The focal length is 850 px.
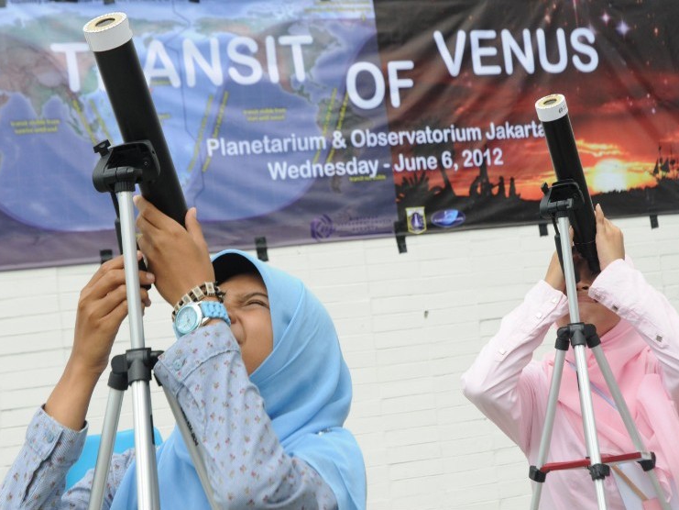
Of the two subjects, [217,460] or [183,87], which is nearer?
[217,460]

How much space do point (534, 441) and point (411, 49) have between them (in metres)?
1.92

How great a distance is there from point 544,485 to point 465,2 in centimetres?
224

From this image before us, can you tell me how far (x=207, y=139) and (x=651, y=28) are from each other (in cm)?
217

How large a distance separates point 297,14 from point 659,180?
1.85 m

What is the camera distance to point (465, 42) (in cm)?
379

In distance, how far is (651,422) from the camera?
2.25 meters

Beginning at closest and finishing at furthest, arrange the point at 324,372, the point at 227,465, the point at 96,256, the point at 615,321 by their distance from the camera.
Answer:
the point at 227,465 < the point at 324,372 < the point at 615,321 < the point at 96,256

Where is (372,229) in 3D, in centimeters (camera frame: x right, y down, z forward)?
(14, -11, 366)

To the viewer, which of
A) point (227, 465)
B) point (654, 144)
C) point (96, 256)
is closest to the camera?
point (227, 465)

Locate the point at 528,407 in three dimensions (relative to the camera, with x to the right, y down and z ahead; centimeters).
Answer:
(55, 44, 248)

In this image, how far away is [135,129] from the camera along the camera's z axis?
1313mm

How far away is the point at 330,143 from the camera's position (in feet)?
11.8

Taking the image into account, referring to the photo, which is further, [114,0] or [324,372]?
[114,0]

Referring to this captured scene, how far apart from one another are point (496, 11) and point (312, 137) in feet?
3.43

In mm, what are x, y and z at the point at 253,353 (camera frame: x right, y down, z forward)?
(-145, 165, 1436)

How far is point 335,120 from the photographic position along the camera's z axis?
11.9 ft

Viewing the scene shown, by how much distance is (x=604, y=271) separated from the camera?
7.43 ft

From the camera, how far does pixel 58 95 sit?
10.9ft

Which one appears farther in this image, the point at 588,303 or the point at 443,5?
the point at 443,5

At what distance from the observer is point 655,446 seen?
2.25m

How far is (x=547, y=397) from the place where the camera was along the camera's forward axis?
98.1 inches

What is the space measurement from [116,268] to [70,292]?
2.18 meters
